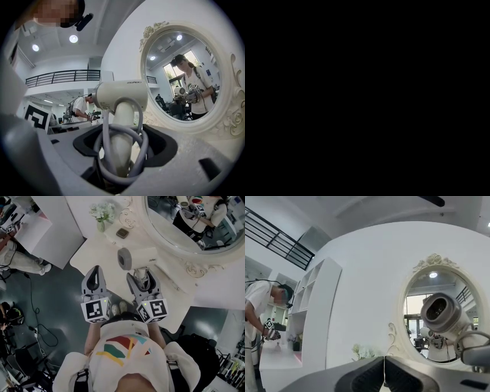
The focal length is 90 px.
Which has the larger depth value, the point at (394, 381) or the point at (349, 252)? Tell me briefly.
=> That's the point at (349, 252).
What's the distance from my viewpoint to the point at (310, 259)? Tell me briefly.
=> The depth is 3.13 m.
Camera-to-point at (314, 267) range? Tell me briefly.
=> 1.12 m.
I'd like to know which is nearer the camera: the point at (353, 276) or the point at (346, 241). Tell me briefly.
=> The point at (353, 276) is closer.
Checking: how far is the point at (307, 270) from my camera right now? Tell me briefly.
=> Depth: 2.78 m.
